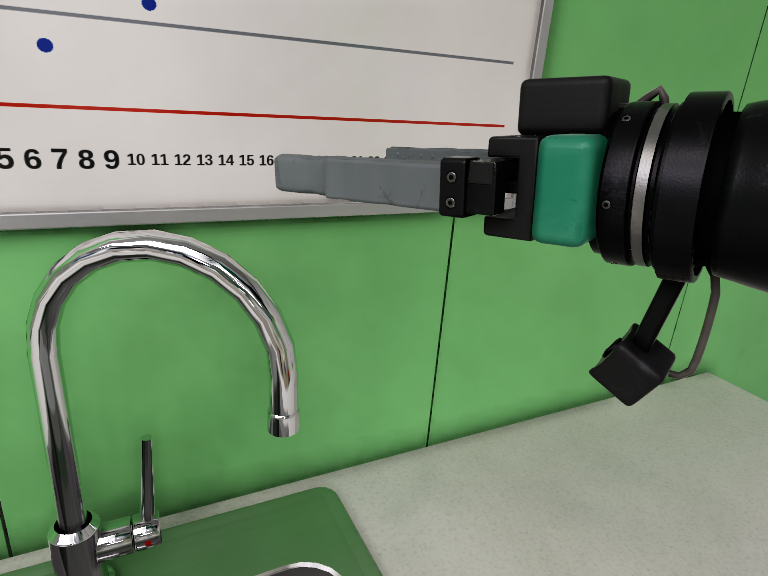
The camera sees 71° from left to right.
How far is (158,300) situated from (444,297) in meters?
0.34

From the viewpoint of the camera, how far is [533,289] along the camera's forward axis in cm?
74.1

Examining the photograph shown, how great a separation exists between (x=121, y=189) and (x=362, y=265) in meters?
0.26

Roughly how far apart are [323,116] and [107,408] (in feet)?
1.18

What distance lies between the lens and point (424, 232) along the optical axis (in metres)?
0.63

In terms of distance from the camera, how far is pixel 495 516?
63.7 centimetres

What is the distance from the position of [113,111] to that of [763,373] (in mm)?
1285

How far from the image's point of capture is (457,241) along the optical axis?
0.65 meters

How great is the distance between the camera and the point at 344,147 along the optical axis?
0.54 m

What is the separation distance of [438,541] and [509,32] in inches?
22.18

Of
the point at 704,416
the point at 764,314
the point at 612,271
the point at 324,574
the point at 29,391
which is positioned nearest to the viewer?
the point at 29,391

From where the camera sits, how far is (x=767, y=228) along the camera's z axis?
16.4 centimetres

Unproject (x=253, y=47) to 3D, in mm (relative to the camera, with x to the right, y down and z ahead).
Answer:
(-115, -212, 471)

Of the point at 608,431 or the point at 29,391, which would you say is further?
the point at 608,431

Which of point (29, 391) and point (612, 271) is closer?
point (29, 391)

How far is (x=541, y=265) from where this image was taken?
731mm

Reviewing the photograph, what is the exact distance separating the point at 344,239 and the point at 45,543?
44.1 cm

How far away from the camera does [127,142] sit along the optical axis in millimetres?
453

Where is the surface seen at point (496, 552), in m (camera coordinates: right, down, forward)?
(0.123, 0.290, 0.587)

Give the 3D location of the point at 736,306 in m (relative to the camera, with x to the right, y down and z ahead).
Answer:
(0.655, 0.034, 0.994)

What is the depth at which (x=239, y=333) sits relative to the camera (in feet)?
1.86

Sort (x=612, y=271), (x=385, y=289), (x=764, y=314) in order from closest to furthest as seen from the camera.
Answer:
(x=385, y=289) < (x=612, y=271) < (x=764, y=314)

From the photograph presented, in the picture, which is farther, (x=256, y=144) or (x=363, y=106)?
(x=363, y=106)
